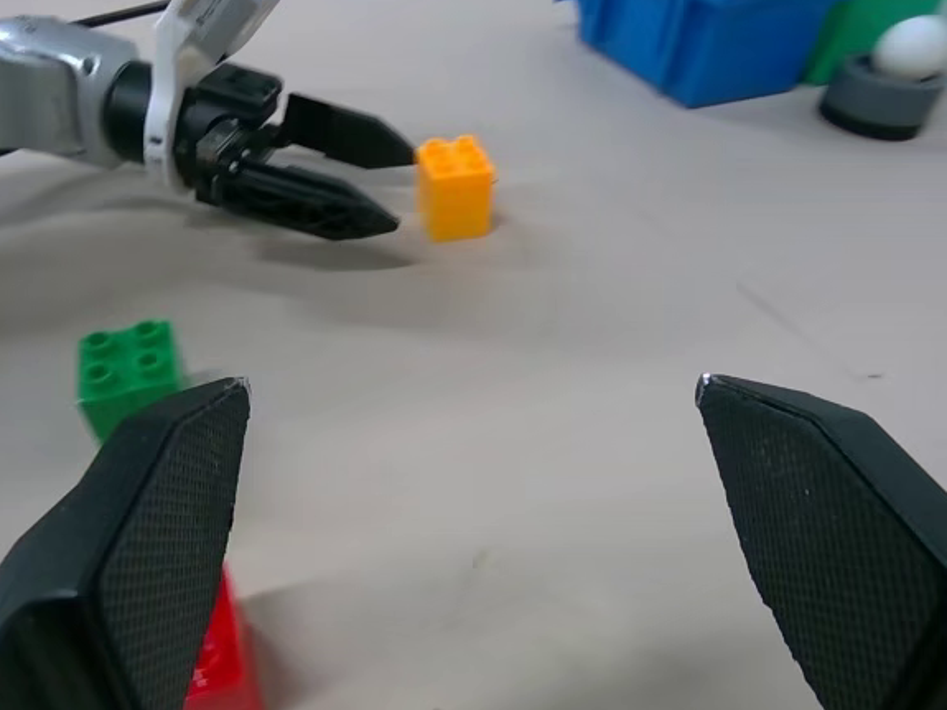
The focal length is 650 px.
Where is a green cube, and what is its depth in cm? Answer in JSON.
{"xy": [129, 368], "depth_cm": 21.9}
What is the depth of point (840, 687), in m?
0.07
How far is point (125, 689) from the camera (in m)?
0.06
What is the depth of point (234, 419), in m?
0.10
